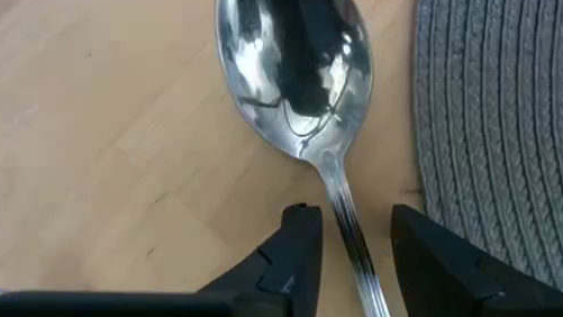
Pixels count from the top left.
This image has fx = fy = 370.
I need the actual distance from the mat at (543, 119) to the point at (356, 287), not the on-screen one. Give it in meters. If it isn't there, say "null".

0.070 m

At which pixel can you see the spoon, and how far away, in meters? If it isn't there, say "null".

(299, 74), 0.092 m

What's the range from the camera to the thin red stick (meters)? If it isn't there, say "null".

null

